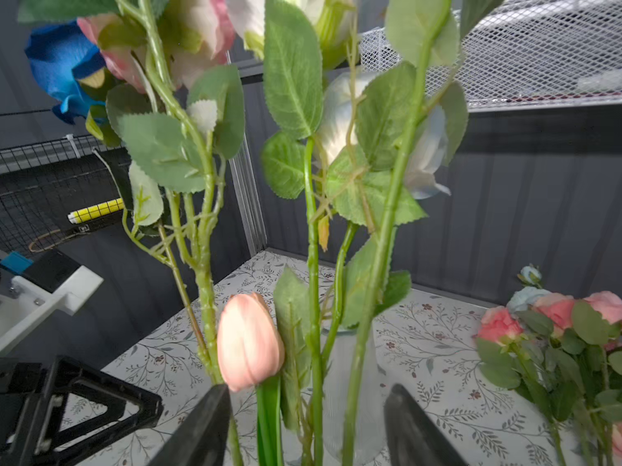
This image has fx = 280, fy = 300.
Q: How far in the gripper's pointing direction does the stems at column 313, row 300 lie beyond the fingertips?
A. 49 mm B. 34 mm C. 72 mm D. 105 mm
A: A
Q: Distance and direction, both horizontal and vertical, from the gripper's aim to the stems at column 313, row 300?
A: 4 mm to the right; 1 mm up
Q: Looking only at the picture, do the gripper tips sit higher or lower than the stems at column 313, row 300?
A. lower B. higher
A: A
